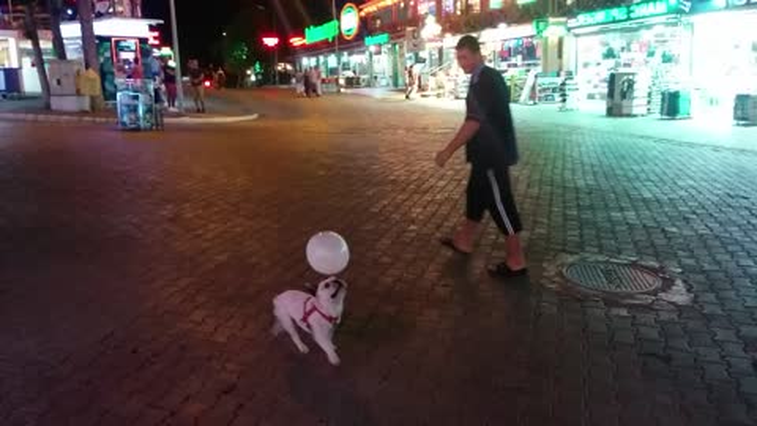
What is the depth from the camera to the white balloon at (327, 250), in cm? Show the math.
Edges: (305, 252), (350, 252)
Real size across the line of sight ≈ 25.7 cm
Apparent size = 350 − 305 = 45 px
Focal length ≈ 750 px
Distance = focal length × real size / apparent size = 750 × 25.7 / 45 = 428.3 cm
